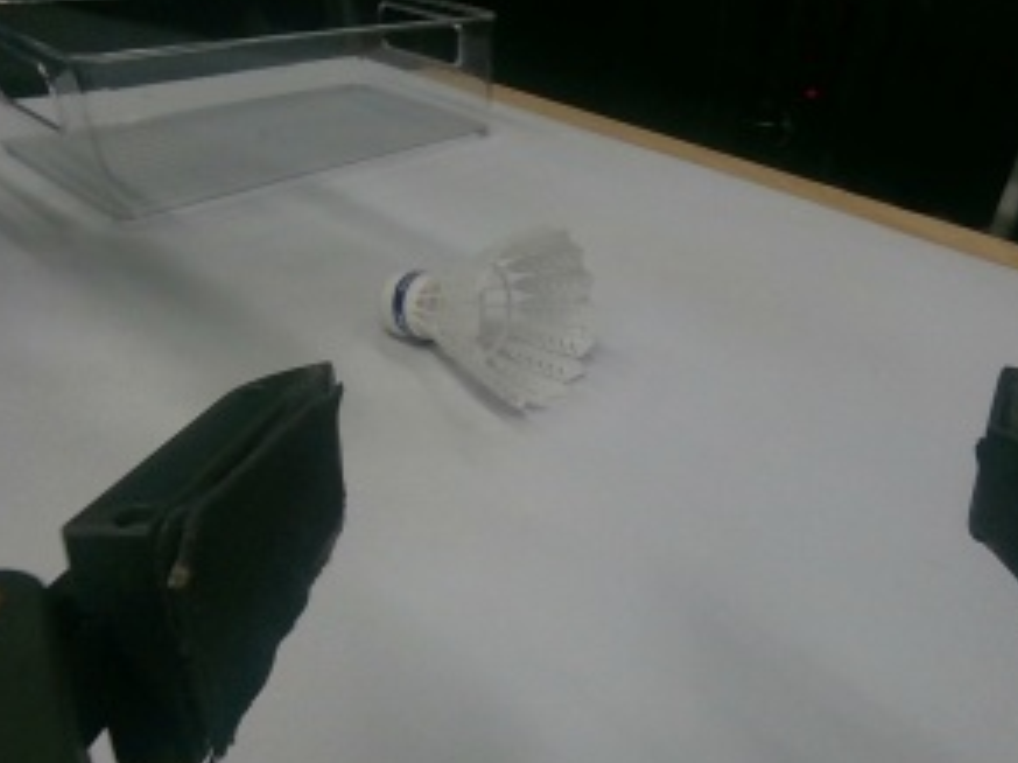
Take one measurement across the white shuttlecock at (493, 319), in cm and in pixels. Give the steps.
Physical span ≈ 5.3 cm
Edges: (474, 261), (522, 407)
Span in pixels = √((522 − 474)² + (407 − 261)²) = 154 px
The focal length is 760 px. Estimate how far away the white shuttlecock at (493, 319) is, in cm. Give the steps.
Distance from the camera = focal length × physical span / span in pixels = 760 × 5.3 / 154 = 26.2 cm
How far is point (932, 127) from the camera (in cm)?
162.3
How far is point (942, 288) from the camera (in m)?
0.372
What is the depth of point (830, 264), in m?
0.388
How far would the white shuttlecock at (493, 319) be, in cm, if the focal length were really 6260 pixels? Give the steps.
Distance from the camera = focal length × physical span / span in pixels = 6260 × 5.3 / 154 = 215.4 cm
